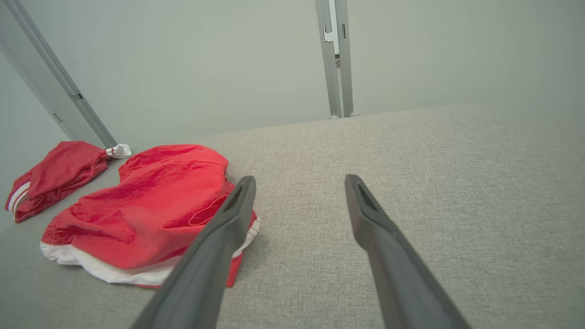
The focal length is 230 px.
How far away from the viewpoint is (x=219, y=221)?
0.262 ft

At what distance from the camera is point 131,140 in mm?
997

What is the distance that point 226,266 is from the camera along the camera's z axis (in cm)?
7.3

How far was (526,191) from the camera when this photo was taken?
0.22m

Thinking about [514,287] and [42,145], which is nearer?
[514,287]

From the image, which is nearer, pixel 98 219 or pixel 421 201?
pixel 421 201

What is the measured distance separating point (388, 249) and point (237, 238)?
5.2 cm

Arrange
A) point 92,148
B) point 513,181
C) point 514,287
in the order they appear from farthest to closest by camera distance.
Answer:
1. point 92,148
2. point 513,181
3. point 514,287

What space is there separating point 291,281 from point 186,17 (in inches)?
31.30

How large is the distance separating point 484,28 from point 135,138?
4.242 feet

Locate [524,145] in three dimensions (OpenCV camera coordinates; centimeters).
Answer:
(29.6, -2.3, 27.4)

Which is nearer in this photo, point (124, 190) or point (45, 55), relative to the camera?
point (124, 190)

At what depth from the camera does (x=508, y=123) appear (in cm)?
32.3

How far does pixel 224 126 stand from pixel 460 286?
0.84m

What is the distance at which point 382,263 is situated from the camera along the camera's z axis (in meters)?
0.07

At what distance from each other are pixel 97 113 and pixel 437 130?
1.22 meters

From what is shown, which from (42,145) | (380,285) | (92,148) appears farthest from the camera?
(42,145)

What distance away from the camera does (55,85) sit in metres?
0.83

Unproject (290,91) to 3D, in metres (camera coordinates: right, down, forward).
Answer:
(-0.004, -0.243, 0.756)

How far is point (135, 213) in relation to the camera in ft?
0.77

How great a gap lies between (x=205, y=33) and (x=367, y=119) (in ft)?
1.91

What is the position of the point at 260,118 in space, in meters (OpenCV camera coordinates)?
(-0.115, -0.167, 0.830)

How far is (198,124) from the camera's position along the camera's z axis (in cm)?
89.2
